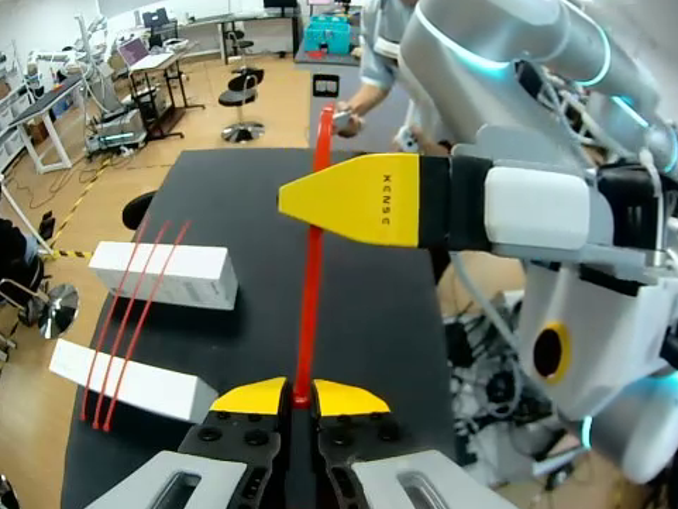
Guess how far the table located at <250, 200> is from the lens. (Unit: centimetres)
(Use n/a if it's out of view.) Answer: 69.5
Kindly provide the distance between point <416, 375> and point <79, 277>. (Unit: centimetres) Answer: 191.9
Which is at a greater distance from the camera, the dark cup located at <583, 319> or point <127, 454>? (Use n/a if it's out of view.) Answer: n/a
